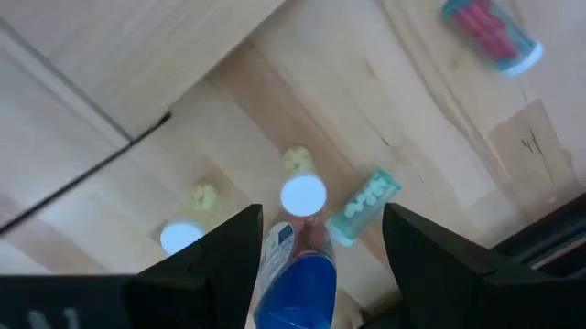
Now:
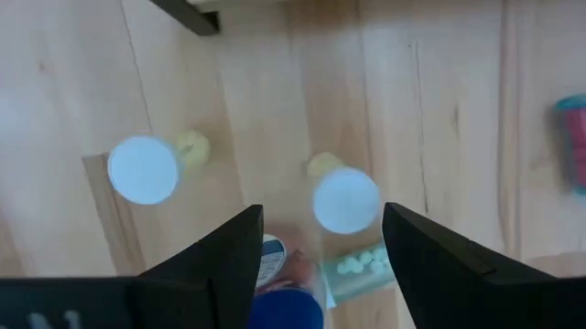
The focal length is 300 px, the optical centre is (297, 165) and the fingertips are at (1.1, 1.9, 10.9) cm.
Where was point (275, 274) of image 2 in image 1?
[290, 253]
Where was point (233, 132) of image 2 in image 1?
[222, 170]
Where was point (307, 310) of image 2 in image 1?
[324, 270]
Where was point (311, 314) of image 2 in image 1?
[328, 273]
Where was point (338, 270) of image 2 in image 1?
[346, 215]
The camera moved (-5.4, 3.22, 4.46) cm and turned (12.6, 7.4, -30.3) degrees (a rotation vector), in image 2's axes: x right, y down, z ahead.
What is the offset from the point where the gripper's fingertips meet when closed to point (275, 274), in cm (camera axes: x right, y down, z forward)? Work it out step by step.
Same point in image 1: (290, 253)
Lens distortion: small
Without the rotation = (290, 253) rotated by (-12.6, -7.4, 30.3) degrees = (183, 302)
Disparity in x = 183 - 275 = -92 px
Pixels from centre = 183 - 297 = -114 px
Depth = (focal length * move right - pixels from centre * move ahead) / disparity = (300 * (-5.4) - (-114) * 4.46) / (-92) = (-1620 - (-508.44)) / (-92) = -1111.56 / (-92) = 12.1 cm
Right of the camera = (x - centre x) * depth / focal length = (275 - 297) * 12.1 / 300 = -0.9 cm
Down from the camera = (y - centre y) * depth / focal length = (274 - 165) * 12.1 / 300 = 4.4 cm
From the fingertips = (right, down, depth) - fingertips = (-0.9, 4.4, 12.1) - (1.1, 1.9, 10.9) = (-2.0, 2.5, 1.2) cm
Between the fingers? no
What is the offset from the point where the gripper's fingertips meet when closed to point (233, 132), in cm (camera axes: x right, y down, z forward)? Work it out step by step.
Same point in image 1: (222, 170)
Lens distortion: small
Without the rotation = (222, 170) rotated by (-12.6, -7.4, 30.3) degrees = (170, 184)
Disparity in x = 170 - 233 = -63 px
Pixels from centre = 170 - 297 = -127 px
Depth = (focal length * move right - pixels from centre * move ahead) / disparity = (300 * (-5.4) - (-127) * 4.46) / (-63) = (-1620 - (-566.42)) / (-63) = -1053.58 / (-63) = 16.7 cm
Right of the camera = (x - centre x) * depth / focal length = (233 - 297) * 16.7 / 300 = -3.6 cm
Down from the camera = (y - centre y) * depth / focal length = (132 - 165) * 16.7 / 300 = -1.8 cm
From the fingertips = (right, down, depth) - fingertips = (-3.6, -1.8, 16.7) - (1.1, 1.9, 10.9) = (-4.7, -3.7, 5.8) cm
Between the fingers? no
